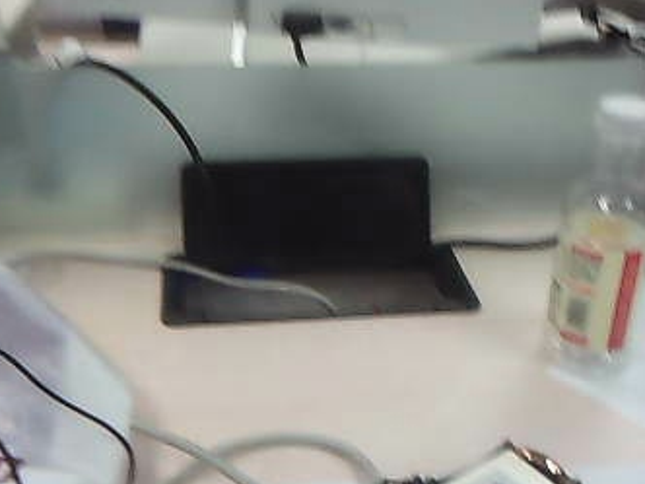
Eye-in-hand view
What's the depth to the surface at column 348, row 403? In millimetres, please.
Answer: 628 mm
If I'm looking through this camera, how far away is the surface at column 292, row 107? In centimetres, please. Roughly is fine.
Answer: 78 cm
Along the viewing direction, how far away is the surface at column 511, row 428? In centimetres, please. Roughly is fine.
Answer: 61 cm
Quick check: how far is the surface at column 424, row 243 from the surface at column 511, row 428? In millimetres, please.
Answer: 239 mm
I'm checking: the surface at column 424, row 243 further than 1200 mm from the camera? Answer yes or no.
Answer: no
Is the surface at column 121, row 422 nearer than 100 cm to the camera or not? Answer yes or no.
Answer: yes
